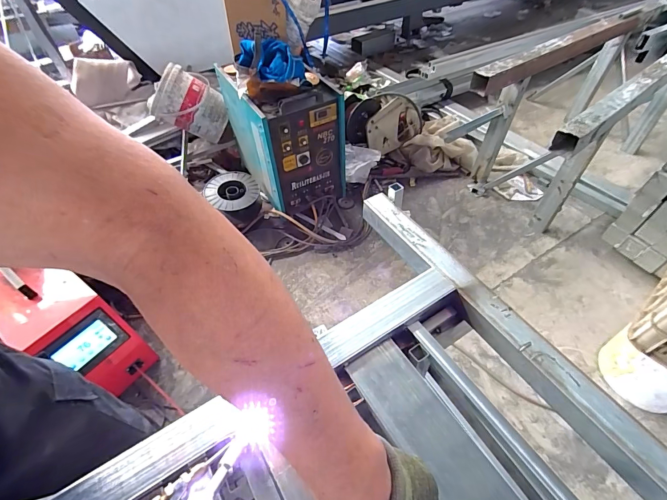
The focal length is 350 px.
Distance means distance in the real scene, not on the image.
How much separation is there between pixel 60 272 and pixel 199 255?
125.4cm

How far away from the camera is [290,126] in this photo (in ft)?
4.57

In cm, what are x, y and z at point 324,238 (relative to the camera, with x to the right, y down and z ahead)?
(-4.3, -5.7, 168.4)

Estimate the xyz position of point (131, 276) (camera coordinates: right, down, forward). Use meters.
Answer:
(-0.105, 0.014, 0.180)

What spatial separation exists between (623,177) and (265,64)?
6.636ft

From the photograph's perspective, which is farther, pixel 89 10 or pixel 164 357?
pixel 89 10

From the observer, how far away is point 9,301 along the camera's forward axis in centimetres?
113.4

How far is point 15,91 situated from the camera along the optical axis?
14.9 cm

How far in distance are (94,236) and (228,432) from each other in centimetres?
32.1

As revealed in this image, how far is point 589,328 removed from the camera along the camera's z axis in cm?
137.3

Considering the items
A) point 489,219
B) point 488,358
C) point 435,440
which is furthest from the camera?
point 489,219

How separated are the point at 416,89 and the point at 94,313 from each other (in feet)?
7.78

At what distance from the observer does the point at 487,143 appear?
185.3cm

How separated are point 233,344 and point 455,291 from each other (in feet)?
1.32

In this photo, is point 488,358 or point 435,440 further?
point 488,358

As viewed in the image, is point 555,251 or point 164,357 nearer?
point 164,357

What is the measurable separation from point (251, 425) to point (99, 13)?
2467mm

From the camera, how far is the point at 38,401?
512 mm

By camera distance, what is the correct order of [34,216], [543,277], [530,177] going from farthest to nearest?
[530,177] → [543,277] → [34,216]

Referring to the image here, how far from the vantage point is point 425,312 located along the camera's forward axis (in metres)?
0.51

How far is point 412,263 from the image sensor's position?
59.3 centimetres

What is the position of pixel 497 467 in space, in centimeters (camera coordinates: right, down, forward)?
(18.1, 24.1, 38.2)

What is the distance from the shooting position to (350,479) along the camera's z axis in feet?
0.79
